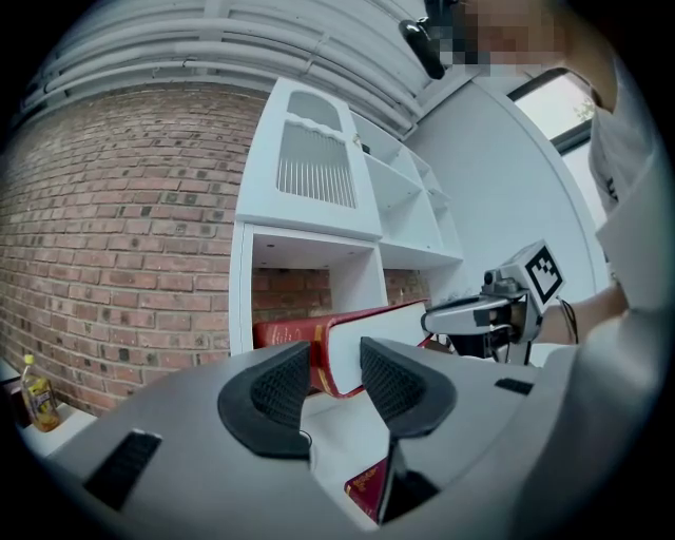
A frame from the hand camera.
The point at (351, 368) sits 11 cm from the camera.
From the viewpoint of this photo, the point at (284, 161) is 28 cm away.
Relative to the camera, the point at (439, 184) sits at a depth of 88 cm.
